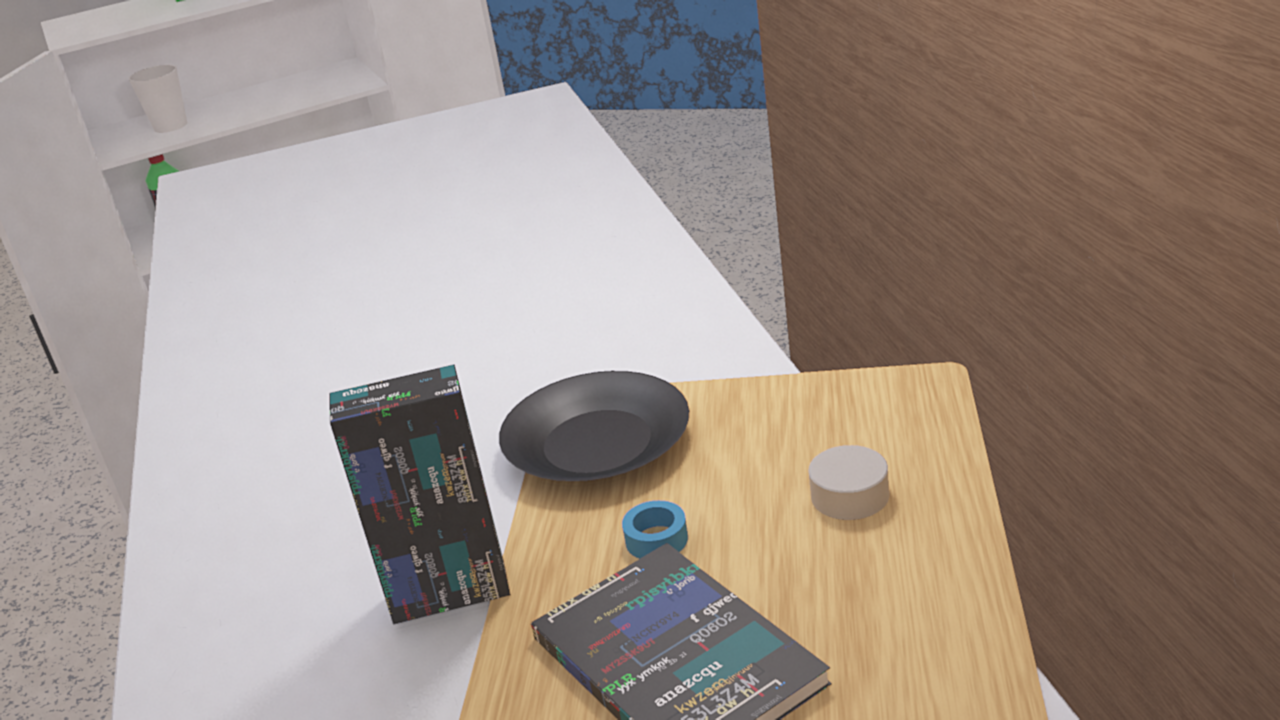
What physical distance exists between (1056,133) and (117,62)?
196.5 centimetres

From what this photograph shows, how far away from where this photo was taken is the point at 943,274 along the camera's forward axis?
1567mm

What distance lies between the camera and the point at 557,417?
114.0 centimetres

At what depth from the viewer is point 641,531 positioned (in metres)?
1.00

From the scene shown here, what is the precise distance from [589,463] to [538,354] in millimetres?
207

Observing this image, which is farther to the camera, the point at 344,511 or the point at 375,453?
the point at 344,511

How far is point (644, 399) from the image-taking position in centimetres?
113.7

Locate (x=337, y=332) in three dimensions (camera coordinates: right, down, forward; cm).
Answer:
(-31.2, -2.8, 135.2)

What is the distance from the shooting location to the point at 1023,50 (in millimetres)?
1253

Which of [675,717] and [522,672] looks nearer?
[675,717]

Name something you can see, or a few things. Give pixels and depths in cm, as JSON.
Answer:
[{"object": "box", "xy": [419, 492], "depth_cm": 89.7}, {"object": "cylinder", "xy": [849, 482], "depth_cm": 97.2}]

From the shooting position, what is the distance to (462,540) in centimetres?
92.4

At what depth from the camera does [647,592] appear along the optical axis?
0.92 meters

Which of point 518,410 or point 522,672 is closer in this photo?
point 522,672

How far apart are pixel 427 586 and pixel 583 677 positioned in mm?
145

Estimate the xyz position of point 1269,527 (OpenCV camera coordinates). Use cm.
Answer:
(51.6, 13.7, 107.6)

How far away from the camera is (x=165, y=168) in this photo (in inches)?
102.92
